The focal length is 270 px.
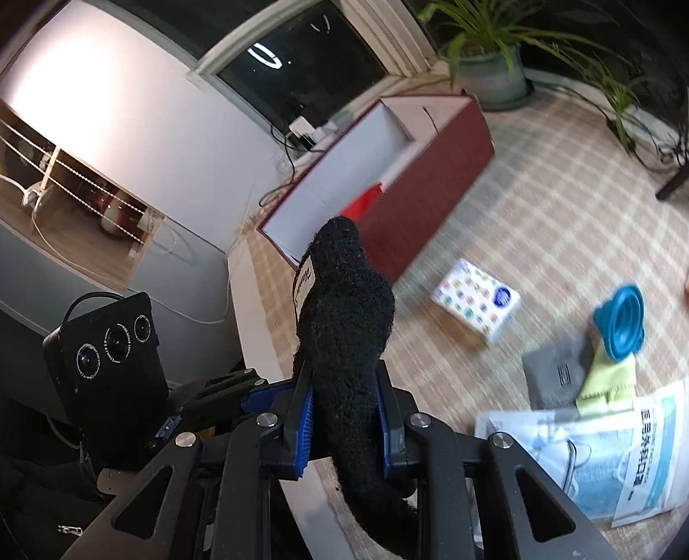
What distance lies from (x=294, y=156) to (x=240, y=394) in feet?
2.01

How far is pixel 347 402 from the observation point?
78 millimetres

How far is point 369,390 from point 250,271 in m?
0.51

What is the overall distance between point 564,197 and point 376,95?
578 mm

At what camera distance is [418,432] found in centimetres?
6.4

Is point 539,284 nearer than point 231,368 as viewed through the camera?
Yes

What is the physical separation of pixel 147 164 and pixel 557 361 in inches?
30.53

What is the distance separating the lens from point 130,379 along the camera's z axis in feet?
0.40

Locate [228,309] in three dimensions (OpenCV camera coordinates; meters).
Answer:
(-0.369, 0.091, 0.802)

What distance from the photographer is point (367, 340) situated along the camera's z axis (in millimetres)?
94

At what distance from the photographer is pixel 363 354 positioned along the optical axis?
0.09 meters

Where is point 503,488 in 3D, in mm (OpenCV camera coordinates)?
(36, 45, 38)

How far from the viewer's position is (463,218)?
30.7 centimetres

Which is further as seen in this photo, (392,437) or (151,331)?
(151,331)

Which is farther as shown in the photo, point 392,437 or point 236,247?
point 236,247

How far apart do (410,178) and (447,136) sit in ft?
0.25

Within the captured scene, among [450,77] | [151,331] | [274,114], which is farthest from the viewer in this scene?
[274,114]

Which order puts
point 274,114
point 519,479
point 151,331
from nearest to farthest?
point 519,479 < point 151,331 < point 274,114

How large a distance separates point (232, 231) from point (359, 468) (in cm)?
69.5

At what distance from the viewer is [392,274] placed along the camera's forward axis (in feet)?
1.02

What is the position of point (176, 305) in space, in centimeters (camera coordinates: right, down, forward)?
(-51.2, 7.0, 70.8)

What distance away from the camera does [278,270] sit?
485 millimetres

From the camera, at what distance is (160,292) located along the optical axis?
0.66 metres
